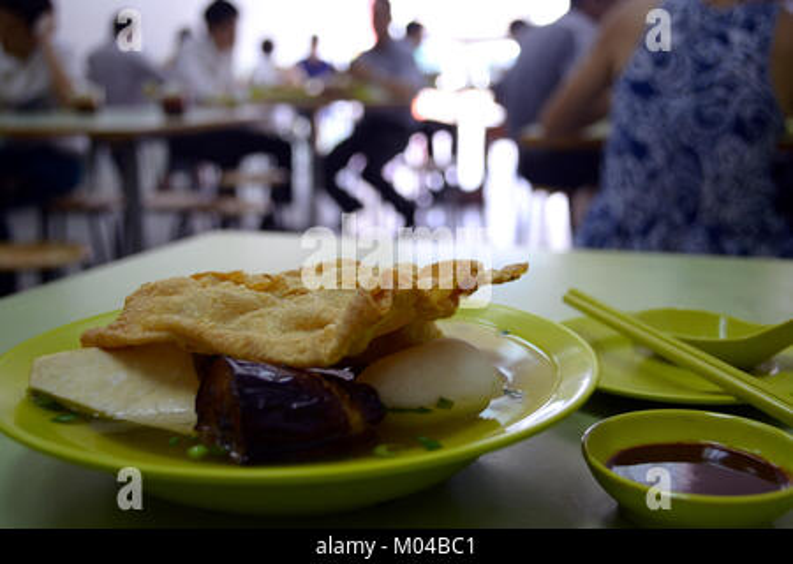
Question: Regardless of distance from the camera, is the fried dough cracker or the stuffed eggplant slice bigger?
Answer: the fried dough cracker

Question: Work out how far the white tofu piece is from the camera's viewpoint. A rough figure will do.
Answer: approximately 15 inches

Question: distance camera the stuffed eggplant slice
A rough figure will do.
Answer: approximately 14 inches

